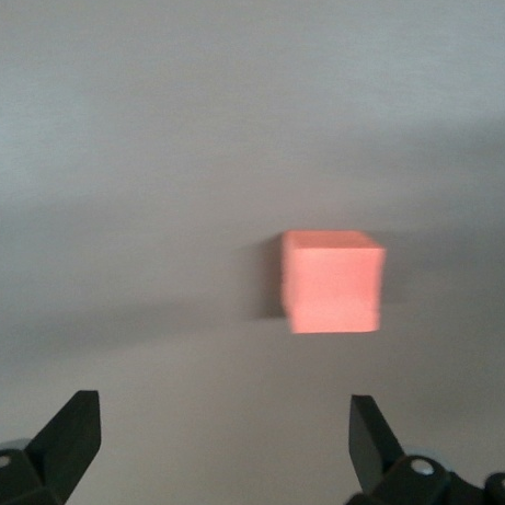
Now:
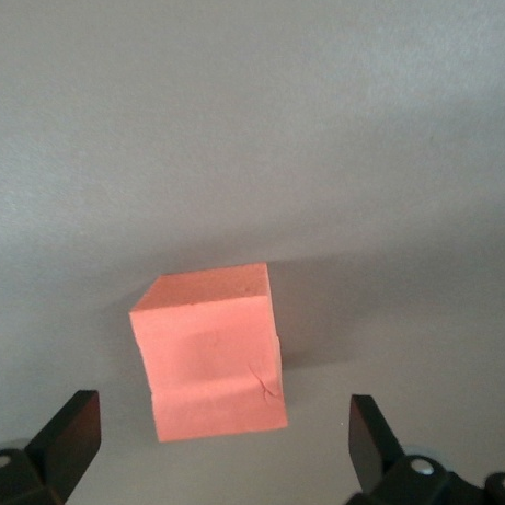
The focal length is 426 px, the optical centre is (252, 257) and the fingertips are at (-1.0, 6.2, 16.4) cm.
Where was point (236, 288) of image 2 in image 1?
[354, 243]
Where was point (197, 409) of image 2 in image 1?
[324, 314]
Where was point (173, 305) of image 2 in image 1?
[319, 247]
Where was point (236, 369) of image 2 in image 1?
[353, 293]
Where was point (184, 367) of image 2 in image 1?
[321, 287]
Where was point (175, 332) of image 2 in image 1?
[319, 264]
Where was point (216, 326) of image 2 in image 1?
[345, 264]
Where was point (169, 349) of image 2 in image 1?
[314, 275]
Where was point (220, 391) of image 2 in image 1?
[341, 305]
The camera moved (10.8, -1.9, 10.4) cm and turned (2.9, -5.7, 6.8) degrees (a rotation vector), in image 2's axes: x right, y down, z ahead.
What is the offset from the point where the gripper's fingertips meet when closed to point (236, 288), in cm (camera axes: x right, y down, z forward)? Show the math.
Same point in image 1: (354, 243)
Lens distortion: small
With the camera's turn undone = (354, 243) rotated by (-2.9, 5.7, -6.8) degrees = (399, 250)
Shift in x = 399 - 236 = 163 px
Pixels from centre = 399 - 252 = 147 px
Depth = (focal length · move right - pixels from centre · move ahead) / shift = (426 · 10.8 - 147 · 10.4) / 163 = (4600.8 - 1528.8) / 163 = 3072 / 163 = 18.8 cm
Right of the camera = (x - centre x) · depth / focal length = (236 - 252) · 18.8 / 426 = -0.7 cm
Down from the camera = (y - centre y) · depth / focal length = (288 - 257) · 18.8 / 426 = 1.4 cm
Offset = (right, down, depth) - fingertips = (-0.7, 1.4, 18.8) - (-1.0, 6.2, 16.4) = (0.3, -4.8, 2.4) cm
If I closed now, would that point be between the fingertips? no
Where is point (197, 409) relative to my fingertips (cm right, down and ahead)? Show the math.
Same point in image 1: (324, 314)
Lens distortion: small
With the camera's turn undone = (324, 314) rotated by (-2.9, 5.7, -6.8) degrees = (377, 326)
Shift in x = 377 - 197 = 180 px
Pixels from centre = 377 - 252 = 125 px
Depth = (focal length · move right - pixels from centre · move ahead) / shift = (426 · 10.8 - 125 · 10.4) / 180 = (4600.8 - 1300) / 180 = 3300.8 / 180 = 18.3 cm
Right of the camera = (x - centre x) · depth / focal length = (197 - 252) · 18.3 / 426 = -2.4 cm
Down from the camera = (y - centre y) · depth / focal length = (409 - 257) · 18.3 / 426 = 6.5 cm
Offset = (right, down, depth) - fingertips = (-2.4, 6.5, 18.3) - (-1.0, 6.2, 16.4) = (-1.4, 0.3, 1.9) cm
If I closed now, would that point be between the fingertips? no
